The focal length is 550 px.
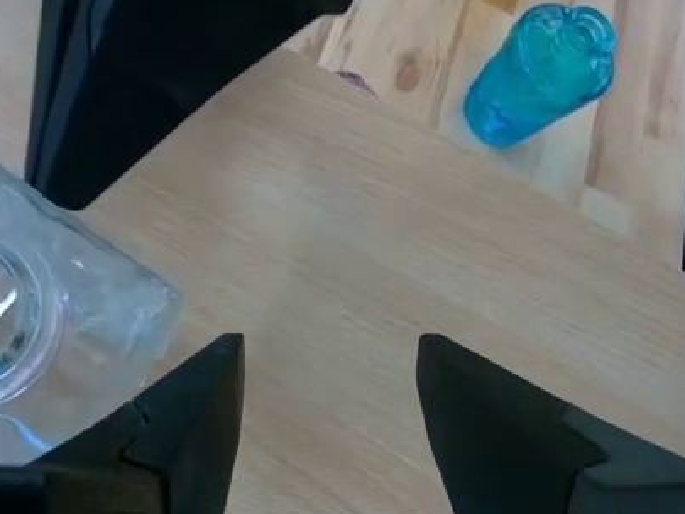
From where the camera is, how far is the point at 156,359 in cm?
16.2

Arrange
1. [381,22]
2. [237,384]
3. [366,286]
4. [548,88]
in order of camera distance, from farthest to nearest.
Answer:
[381,22], [548,88], [366,286], [237,384]

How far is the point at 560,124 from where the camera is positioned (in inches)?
17.54

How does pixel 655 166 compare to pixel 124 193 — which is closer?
pixel 124 193

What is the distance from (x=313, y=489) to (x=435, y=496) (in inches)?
1.63

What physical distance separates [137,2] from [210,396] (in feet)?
0.265

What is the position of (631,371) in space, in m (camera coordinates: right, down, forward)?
(0.110, 0.044, 0.220)

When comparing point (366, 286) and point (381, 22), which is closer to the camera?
point (366, 286)

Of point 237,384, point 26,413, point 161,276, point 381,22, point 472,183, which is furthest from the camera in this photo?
point 381,22

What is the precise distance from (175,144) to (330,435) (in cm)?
11.0

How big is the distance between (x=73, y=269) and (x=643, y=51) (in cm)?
51.5

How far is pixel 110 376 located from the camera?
15.4cm

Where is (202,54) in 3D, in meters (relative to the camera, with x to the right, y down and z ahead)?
(-0.032, -0.046, 0.121)

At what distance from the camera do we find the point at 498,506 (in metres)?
0.078

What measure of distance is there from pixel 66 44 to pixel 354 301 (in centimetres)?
11.7

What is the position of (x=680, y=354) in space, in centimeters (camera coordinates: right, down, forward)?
(13.3, 3.9, 22.9)

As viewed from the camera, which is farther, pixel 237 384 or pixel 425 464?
pixel 425 464

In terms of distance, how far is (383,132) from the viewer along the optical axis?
8.42 inches

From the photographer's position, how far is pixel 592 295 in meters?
0.224

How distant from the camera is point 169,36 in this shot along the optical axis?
11.5cm

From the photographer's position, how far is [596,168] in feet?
1.459

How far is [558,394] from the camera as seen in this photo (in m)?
0.207

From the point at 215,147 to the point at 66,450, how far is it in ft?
0.476
